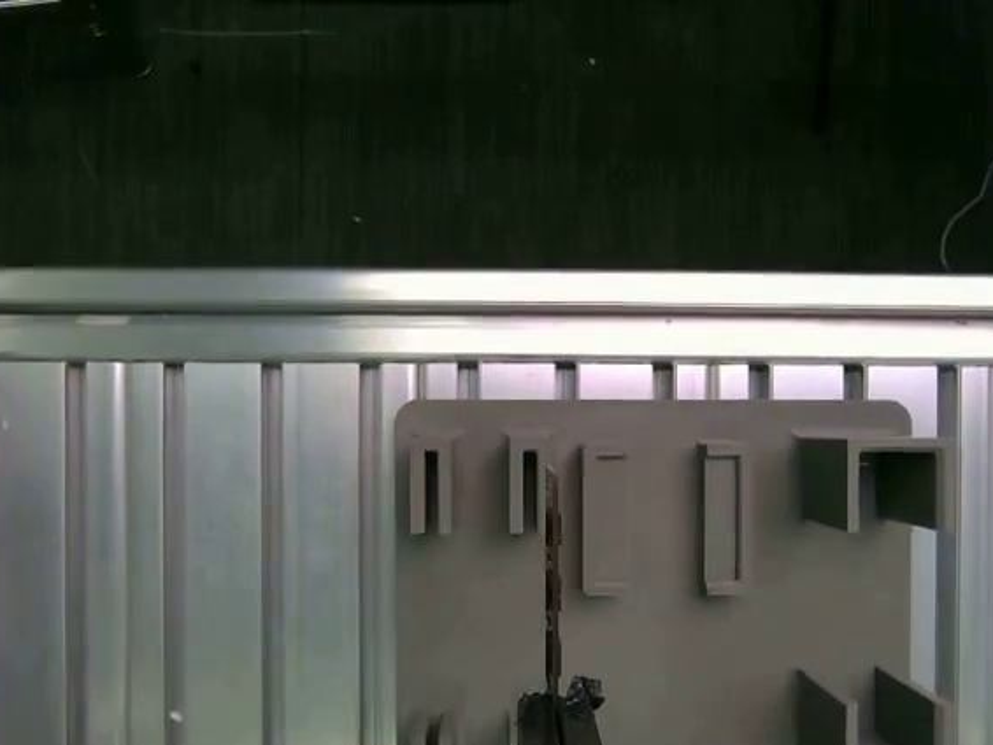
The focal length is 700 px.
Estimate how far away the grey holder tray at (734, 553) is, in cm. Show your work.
Physical span ≈ 20.5 cm
Opposite edges: (399, 613), (907, 613)
Span in the image = 907 - 399 = 508 px
Depth = focal length × physical span / span in the image = 700 × 20.5 / 508 = 28.2 cm
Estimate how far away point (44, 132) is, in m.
1.073
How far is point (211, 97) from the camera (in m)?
1.069
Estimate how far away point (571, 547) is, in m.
0.272
